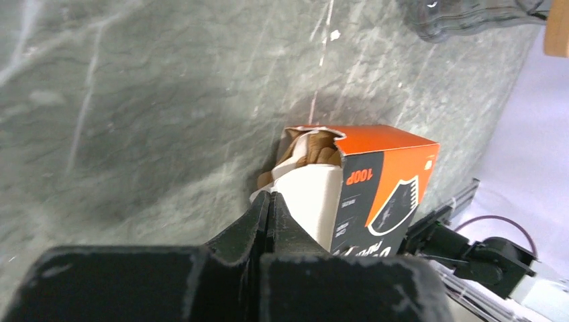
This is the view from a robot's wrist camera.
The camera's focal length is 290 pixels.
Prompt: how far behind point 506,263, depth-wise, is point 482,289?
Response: 30.0 cm

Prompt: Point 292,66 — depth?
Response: 17.4 cm

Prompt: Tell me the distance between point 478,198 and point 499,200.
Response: 4.6 cm

